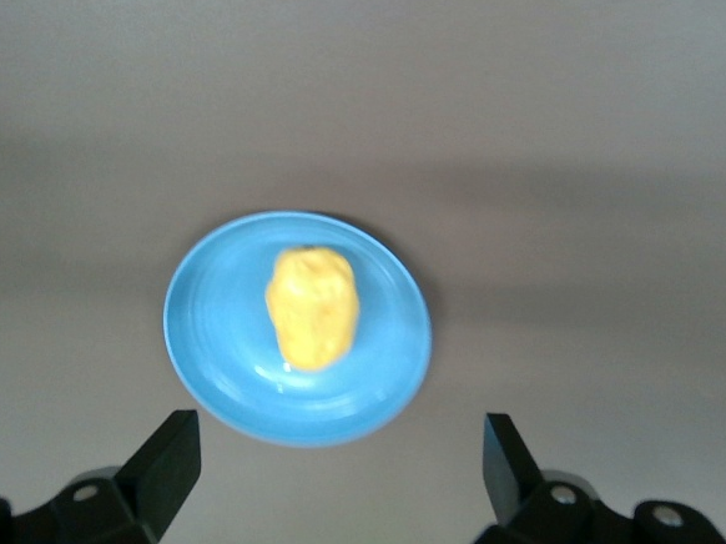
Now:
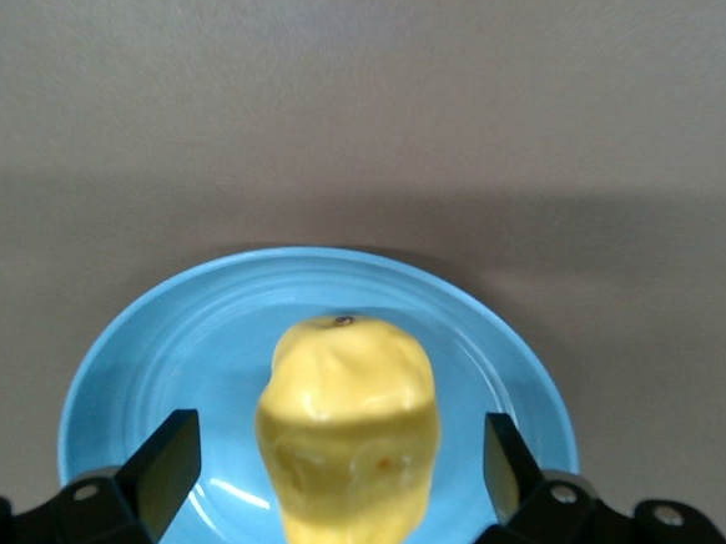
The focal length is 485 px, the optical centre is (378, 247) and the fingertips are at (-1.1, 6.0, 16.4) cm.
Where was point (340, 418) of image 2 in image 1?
[305, 291]
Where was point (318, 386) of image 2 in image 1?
[295, 276]
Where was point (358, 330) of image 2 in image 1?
[316, 252]
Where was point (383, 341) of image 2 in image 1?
[327, 257]
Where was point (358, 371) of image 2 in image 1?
[314, 270]
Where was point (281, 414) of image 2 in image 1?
[278, 290]
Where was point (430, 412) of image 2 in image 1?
[349, 291]
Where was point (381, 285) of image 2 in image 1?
[330, 231]
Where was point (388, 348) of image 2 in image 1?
[329, 261]
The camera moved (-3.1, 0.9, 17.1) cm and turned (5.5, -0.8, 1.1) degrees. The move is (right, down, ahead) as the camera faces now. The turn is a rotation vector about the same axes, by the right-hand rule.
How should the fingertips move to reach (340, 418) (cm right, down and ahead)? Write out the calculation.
Match in image 1: (305, 291)
Lens distortion: small
Corrected for the turn = (305, 291) rotated by (-5.5, 0.8, -1.1) degrees = (312, 340)
Disparity in y = 340 - 418 = -78 px
Pixels from centre = 340 - 247 = 93 px
Depth = (focal length * move down - pixels from centre * move ahead) / disparity = (485 * 0.9 - 93 * 17.1) / (-78) = (436.5 - 1590.3) / (-78) = -1153.8 / (-78) = 14.8 cm
Right of the camera = (x - centre x) * depth / focal length = (340 - 378) * 14.8 / 485 = -1.2 cm
Down from the camera = (y - centre y) * depth / focal length = (418 - 247) * 14.8 / 485 = 5.2 cm
From the fingertips = (right, down, depth) - fingertips = (-1.2, 5.2, 14.8) - (-1.1, 6.0, 16.4) = (-0.1, -0.8, -1.6) cm
Between the fingers? yes
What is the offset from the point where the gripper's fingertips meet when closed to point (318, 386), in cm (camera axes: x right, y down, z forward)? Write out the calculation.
Match in image 1: (295, 276)
Lens distortion: small
Corrected for the turn = (295, 276) rotated by (-5.5, 0.8, -1.1) degrees = (302, 325)
Disparity in y = 325 - 386 = -61 px
Pixels from centre = 325 - 247 = 78 px
Depth = (focal length * move down - pixels from centre * move ahead) / disparity = (485 * 0.9 - 78 * 17.1) / (-61) = (436.5 - 1333.8) / (-61) = -897.3 / (-61) = 14.7 cm
Right of the camera = (x - centre x) * depth / focal length = (318 - 378) * 14.7 / 485 = -1.8 cm
Down from the camera = (y - centre y) * depth / focal length = (386 - 247) * 14.7 / 485 = 4.2 cm
From the fingertips = (right, down, depth) - fingertips = (-1.8, 4.2, 14.7) - (-1.1, 6.0, 16.4) = (-0.7, -1.8, -1.7) cm
Between the fingers? no
